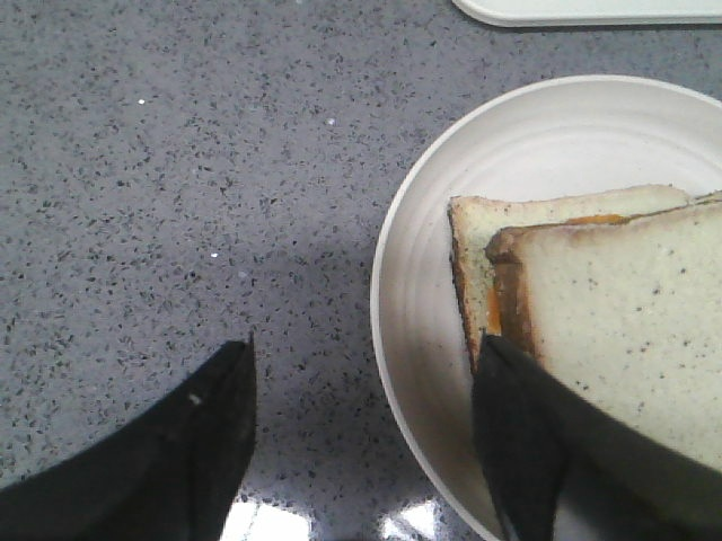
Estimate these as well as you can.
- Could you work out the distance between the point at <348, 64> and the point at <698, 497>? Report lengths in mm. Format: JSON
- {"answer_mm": 236}
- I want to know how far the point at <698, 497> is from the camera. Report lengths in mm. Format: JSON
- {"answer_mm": 63}
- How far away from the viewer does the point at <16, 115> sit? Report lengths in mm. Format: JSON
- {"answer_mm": 253}
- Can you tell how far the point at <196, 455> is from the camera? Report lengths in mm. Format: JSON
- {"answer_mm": 83}
